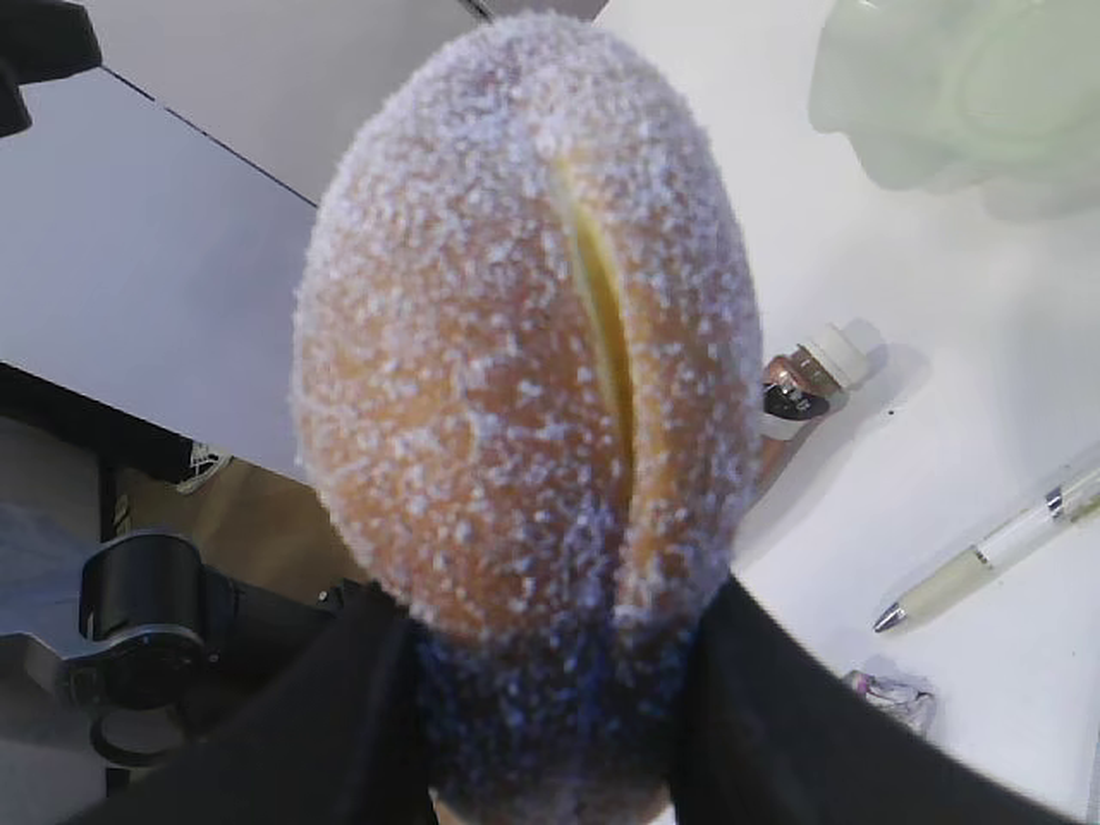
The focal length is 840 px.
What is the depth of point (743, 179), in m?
0.566
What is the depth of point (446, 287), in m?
0.084
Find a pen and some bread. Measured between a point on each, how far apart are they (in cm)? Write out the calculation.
Pen: pixel (1075, 497), depth ≈ 34.0 cm
Bread: pixel (525, 394), depth ≈ 8.2 cm
Difference in the image plane ≈ 21.6 cm
Depth difference = 34.0 - 8.2 = 25.8 cm
Distance = sqrt(difference in the image plane^2 + depth difference^2) = sqrt(21.6^2 + 25.8^2) = 33.6 cm
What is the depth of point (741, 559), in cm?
43.9
